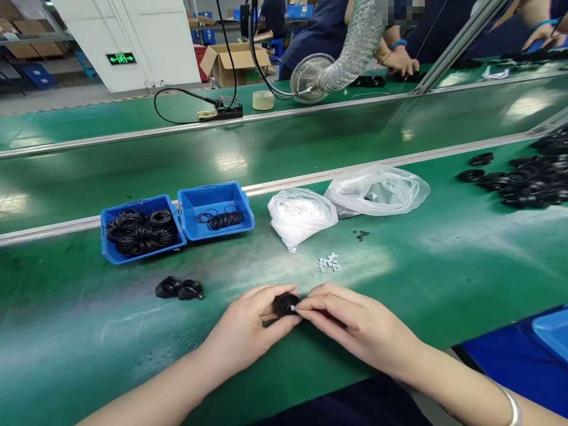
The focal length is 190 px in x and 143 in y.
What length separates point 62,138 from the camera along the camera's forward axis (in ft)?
1.666

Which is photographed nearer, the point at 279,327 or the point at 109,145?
the point at 279,327

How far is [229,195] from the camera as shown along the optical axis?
0.392 m

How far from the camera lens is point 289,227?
340 millimetres

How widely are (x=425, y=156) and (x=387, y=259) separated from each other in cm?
43.7

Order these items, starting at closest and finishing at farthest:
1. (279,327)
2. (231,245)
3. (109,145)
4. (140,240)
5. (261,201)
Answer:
(279,327)
(140,240)
(231,245)
(261,201)
(109,145)

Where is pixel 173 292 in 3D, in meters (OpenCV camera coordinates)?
(-0.169, 0.164, 0.260)

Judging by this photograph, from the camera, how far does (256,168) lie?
0.789 meters

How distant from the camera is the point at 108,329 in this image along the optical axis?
0.216 metres

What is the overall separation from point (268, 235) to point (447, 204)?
1.346 feet

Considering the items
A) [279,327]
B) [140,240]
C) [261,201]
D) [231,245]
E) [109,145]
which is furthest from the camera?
[109,145]

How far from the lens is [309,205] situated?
374 mm

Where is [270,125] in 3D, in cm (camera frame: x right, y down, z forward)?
(-5.8, -44.0, 72.3)

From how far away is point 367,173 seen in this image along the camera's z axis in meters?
0.388

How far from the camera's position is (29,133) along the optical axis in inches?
19.34

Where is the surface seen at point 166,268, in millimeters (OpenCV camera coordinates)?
(-203, 128, 290)

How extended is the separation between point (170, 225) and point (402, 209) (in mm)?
415

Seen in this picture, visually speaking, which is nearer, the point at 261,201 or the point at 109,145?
the point at 261,201

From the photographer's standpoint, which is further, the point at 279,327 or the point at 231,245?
the point at 231,245

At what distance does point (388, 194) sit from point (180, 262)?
1.465 feet

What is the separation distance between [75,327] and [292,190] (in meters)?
0.439

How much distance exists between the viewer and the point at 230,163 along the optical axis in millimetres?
715

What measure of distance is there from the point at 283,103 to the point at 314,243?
0.747 m
